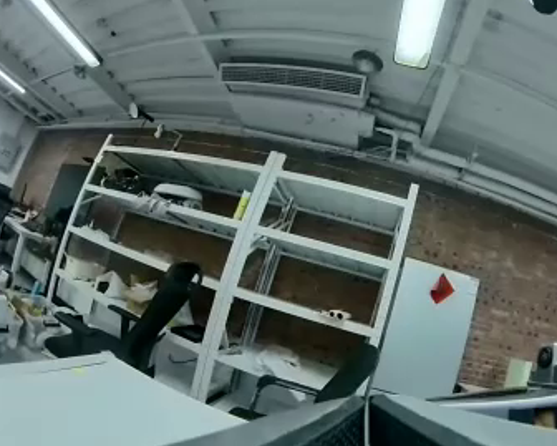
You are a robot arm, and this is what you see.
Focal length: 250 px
Input: is the surface at (547,77) behind the surface at (148,168) depth-wise
Output: nope
Input: is the surface at (249,368) behind the surface at (277,198) depth-wise
Output: nope
Input: The surface at (292,189) — depth?
Output: approx. 205 cm
Input: Is the surface at (271,252) less than 330 cm away from where the picture was taken?
Output: yep
Input: What is the distance between the camera and the surface at (406,163)?
Output: approx. 209 cm
